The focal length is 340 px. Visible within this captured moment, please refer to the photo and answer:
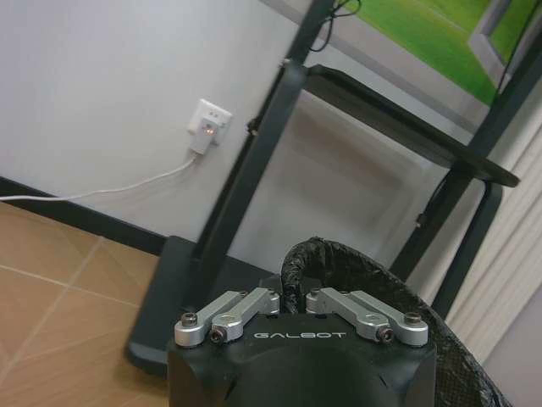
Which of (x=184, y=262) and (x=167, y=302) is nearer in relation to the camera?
(x=167, y=302)

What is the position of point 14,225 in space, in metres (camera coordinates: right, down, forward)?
(-0.586, 0.041, 0.755)

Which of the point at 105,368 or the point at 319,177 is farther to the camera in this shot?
the point at 319,177

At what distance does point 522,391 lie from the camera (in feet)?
3.297

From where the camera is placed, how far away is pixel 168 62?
30.62 inches

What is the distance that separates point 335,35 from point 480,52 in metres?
0.413

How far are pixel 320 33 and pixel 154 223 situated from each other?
646 millimetres

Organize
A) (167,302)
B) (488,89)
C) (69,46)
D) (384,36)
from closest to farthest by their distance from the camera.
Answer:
(167,302) → (69,46) → (384,36) → (488,89)

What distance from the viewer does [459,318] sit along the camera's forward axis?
0.992m

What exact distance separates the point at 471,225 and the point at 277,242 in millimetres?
497

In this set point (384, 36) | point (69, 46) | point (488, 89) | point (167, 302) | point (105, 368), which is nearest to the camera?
point (105, 368)

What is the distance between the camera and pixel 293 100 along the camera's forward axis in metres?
0.608

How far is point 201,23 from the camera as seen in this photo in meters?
0.762

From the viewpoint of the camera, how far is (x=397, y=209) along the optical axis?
1.014 m

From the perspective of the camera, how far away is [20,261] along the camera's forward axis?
668 millimetres

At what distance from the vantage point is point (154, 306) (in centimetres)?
60.0

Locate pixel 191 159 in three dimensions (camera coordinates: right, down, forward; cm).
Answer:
(-20.6, -12.4, 85.8)

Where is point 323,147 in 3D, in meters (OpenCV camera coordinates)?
(0.138, -0.166, 0.908)

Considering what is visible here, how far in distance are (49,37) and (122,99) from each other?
186 mm

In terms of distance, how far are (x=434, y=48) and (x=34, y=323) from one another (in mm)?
1075

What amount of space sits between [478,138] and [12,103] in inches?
43.94

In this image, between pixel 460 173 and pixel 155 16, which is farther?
pixel 460 173

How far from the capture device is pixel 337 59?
0.838 meters
